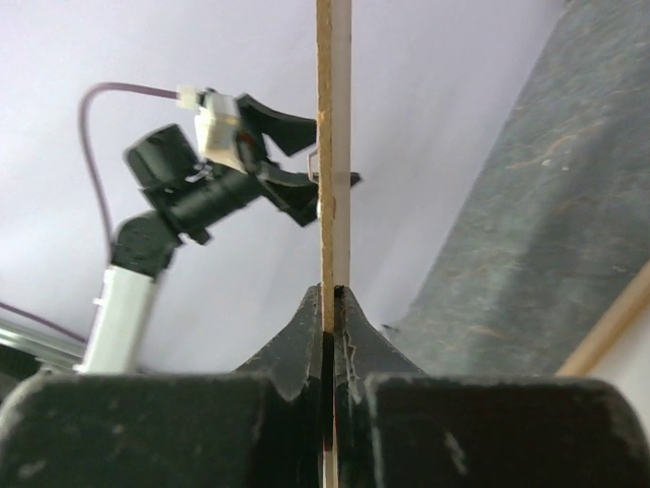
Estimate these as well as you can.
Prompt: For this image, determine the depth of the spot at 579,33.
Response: 623 mm

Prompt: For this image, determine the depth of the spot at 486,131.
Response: 823 mm

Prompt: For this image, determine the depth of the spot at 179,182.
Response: 495 mm

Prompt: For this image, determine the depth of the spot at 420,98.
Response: 802 mm

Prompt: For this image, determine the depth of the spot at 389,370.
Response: 78 mm

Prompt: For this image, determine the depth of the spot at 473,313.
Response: 594 mm

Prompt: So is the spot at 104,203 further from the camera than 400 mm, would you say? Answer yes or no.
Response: yes

